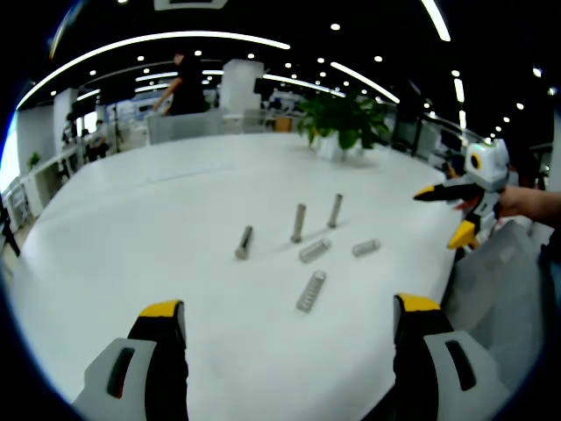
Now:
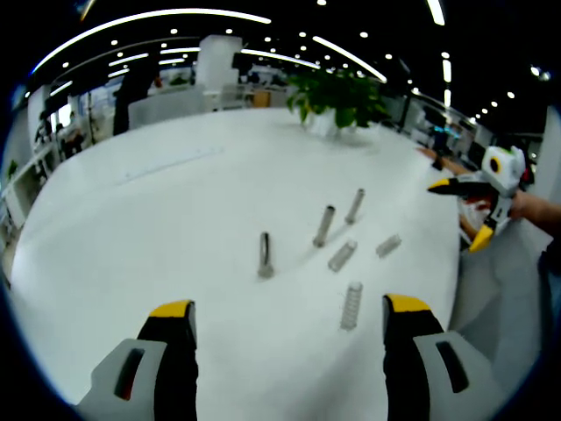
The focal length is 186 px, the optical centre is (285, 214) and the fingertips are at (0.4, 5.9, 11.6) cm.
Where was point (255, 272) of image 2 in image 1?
[234, 256]
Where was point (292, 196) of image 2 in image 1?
[284, 203]
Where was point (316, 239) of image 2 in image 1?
[292, 235]
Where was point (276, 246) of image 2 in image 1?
[257, 239]
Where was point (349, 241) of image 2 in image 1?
[323, 239]
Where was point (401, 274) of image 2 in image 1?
[376, 273]
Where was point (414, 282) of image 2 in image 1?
[389, 282]
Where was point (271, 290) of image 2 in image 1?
[243, 273]
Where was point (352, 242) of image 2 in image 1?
[326, 240]
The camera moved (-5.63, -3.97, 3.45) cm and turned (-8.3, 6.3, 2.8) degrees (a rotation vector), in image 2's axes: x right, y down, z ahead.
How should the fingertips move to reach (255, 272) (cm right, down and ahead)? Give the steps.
In image 1: (234, 256)
Lens distortion: small
With the camera's turn undone = (234, 256) rotated by (8.3, -6.3, -2.8) degrees = (214, 232)
Disparity in x = 214 - 255 = -41 px
Pixels from centre = 214 - 285 = -71 px
Depth = (focal length * move right - pixels from centre * move ahead) / disparity = (186 * (-5.63) - (-71) * 3.45) / (-41) = (-1047.18 - (-244.95)) / (-41) = -802.23 / (-41) = 19.6 cm
Right of the camera ~ -3.3 cm
Down from the camera ~ 6.3 cm
Offset = (right, down, depth) - fingertips = (-3.3, 6.3, 19.6) - (0.4, 5.9, 11.6) = (-3.7, 0.4, 8.0) cm
Between the fingers? no
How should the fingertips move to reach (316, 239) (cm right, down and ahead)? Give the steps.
In image 1: (292, 235)
Lens distortion: small
With the camera's turn undone = (292, 235) rotated by (8.3, -6.3, -2.8) degrees = (272, 208)
Disparity in x = 272 - 316 = -44 px
Pixels from centre = 272 - 285 = -13 px
Depth = (focal length * move right - pixels from centre * move ahead) / disparity = (186 * (-5.63) - (-13) * 3.45) / (-44) = (-1047.18 - (-44.85)) / (-44) = -1002.33 / (-44) = 22.8 cm
Right of the camera = (x - centre x) * depth / focal length = (316 - 285) * 22.8 / 186 = 3.8 cm
Down from the camera = (y - centre y) * depth / focal length = (239 - 214) * 22.8 / 186 = 3.1 cm
Offset = (right, down, depth) - fingertips = (3.8, 3.1, 22.8) - (0.4, 5.9, 11.6) = (3.4, -2.8, 11.2) cm
Between the fingers? no
